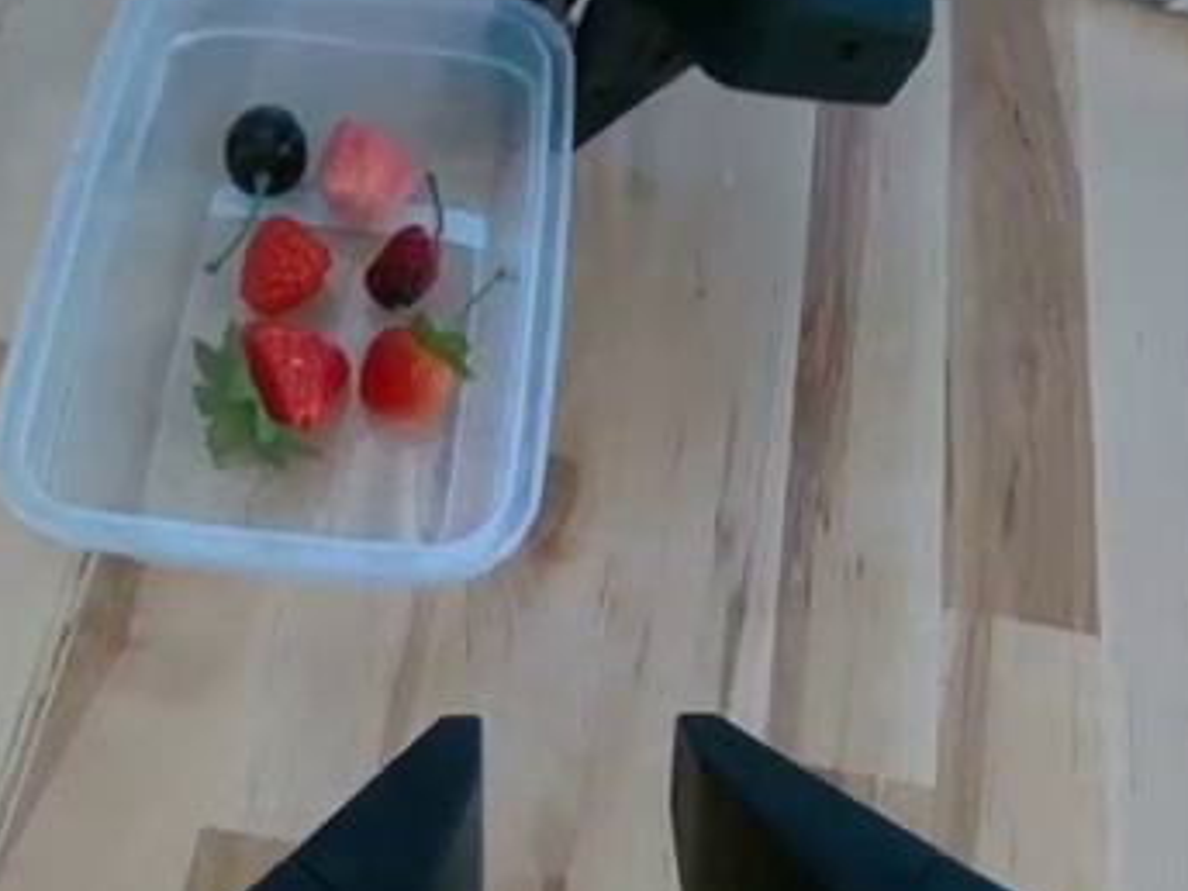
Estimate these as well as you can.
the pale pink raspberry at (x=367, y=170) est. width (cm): 2.8
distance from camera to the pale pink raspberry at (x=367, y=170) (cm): 31.8
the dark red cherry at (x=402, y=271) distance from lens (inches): 12.0
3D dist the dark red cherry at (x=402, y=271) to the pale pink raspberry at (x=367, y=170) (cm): 3.6
